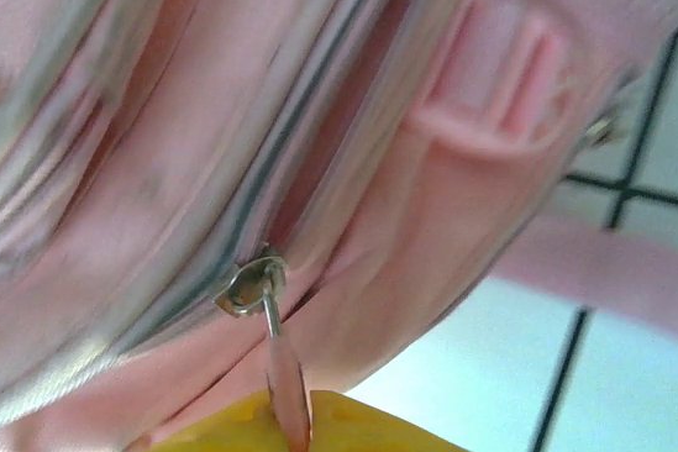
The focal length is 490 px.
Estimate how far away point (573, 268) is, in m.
0.156
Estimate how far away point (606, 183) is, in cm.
15.4
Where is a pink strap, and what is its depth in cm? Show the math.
Location: (606, 271)
Endpoints: (588, 306), (610, 231)
Span in pixels = √((610 − 588)² + (306 − 231)²) = 78 px
Physical span ≈ 2.5 cm
Depth = focal length × physical span ÷ span in pixels = 490 × 2.5 ÷ 78 = 15.7 cm
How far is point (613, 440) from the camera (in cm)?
15.3
